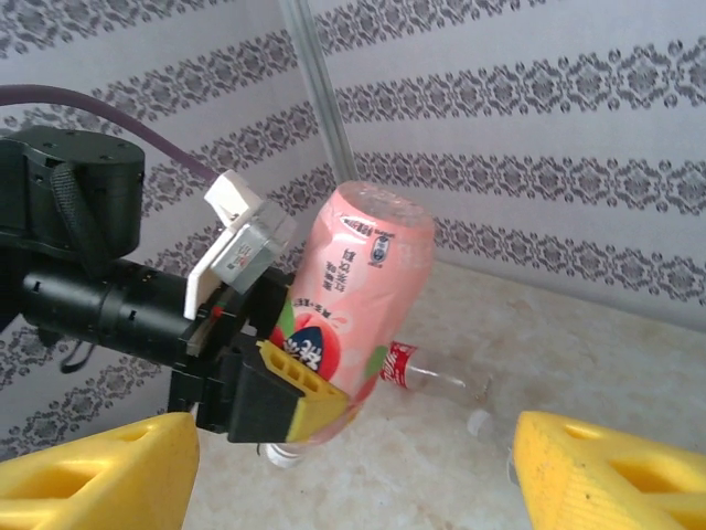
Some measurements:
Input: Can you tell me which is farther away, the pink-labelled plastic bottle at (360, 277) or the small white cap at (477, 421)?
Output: the small white cap
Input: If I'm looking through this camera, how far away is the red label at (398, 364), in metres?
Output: 0.621 m
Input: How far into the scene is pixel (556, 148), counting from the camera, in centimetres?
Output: 61.7 cm
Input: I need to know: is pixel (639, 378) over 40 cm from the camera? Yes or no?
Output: yes
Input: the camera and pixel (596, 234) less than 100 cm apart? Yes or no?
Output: yes
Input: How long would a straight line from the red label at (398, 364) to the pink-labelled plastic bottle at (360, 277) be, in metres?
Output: 0.420 m
